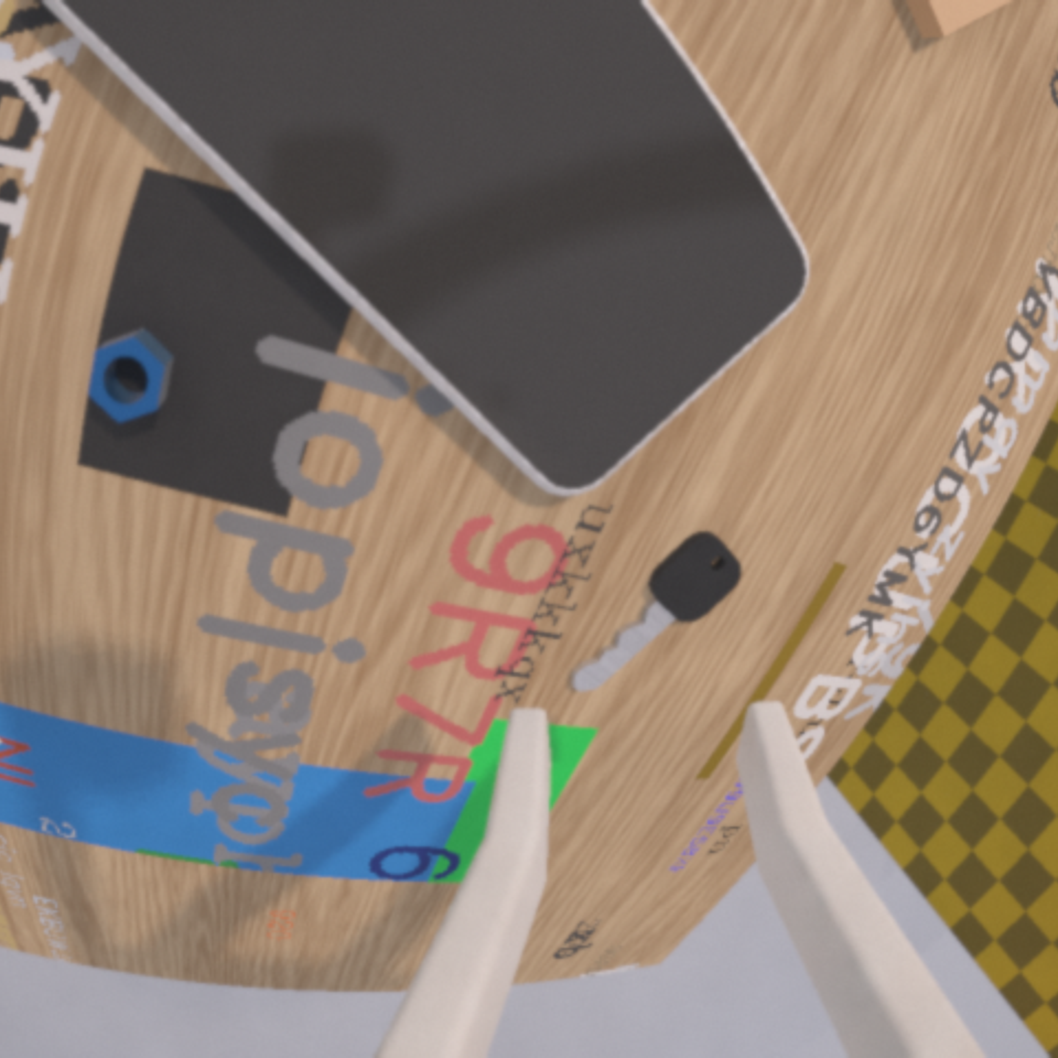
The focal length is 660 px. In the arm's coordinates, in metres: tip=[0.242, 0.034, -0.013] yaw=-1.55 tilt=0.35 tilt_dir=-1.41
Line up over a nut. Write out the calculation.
Nut: at (115, 391)
Where the gripper would land: (565, 601)
Offset right in the image ≈ -0.079 m
Offset up in the image ≈ 0.064 m
Image right, in the arm's axes = (cos(yaw), sin(yaw)) = (cos(-1.55), sin(-1.55)) = (0.021, -1.000)
Image up, in the arm's axes = (-sin(yaw), cos(yaw)) = (1.000, 0.021)
Move = offset right × image right + offset up × image up = -0.079 × (0.021, -1.000) + 0.064 × (1.000, 0.021) = (0.062, 0.080) m
Goal = tip + move = (0.242, 0.034) + (0.062, 0.080) = (0.304, 0.114) m
Length of the move = √(0.062² + 0.080²) = 0.101 m
Lined up to begin with (within 0.02 m)? 0.101 ≥ 0.02, so no
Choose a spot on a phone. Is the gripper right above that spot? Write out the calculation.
Phone: at (488, 195)
Where the gripper would land: (565, 601)
Offset right in the image ≈ -0.013 m
Offset up in the image ≈ 0.086 m
Image right, in the arm's axes = (cos(yaw), sin(yaw)) = (cos(-1.55), sin(-1.55)) = (0.021, -1.000)
Image up, in the arm's axes = (-sin(yaw), cos(yaw)) = (1.000, 0.021)
Move = offset right × image right + offset up × image up = -0.013 × (0.021, -1.000) + 0.086 × (1.000, 0.021) = (0.086, 0.015) m
Goal = tip + move = (0.242, 0.034) + (0.086, 0.015) = (0.328, 0.049) m
Length of the move = √(0.086² + 0.015²) = 0.087 m
Lined up (within 0.02 m)? 0.087 ≥ 0.02, so no
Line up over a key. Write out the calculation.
Key: at (673, 598)
Where the gripper would land: (565, 601)
Offset right in the image ≈ 0.026 m
Offset up in the image ≈ -0.004 m
Image right, in the arm's axes = (cos(yaw), sin(yaw)) = (cos(-1.55), sin(-1.55)) = (0.021, -1.000)
Image up, in the arm's axes = (-sin(yaw), cos(yaw)) = (1.000, 0.021)
Move = offset right × image right + offset up × image up = 0.026 × (0.021, -1.000) + (-0.004) × (1.000, 0.021) = (-0.003, -0.026) m
Goal = tip + move = (0.242, 0.034) + (-0.003, -0.026) = (0.239, 0.008) m
Length of the move = √((-0.003)² + (-0.026)²) = 0.026 m
Lined up to begin with (within 0.02 m)? 0.026 ≥ 0.02, so no
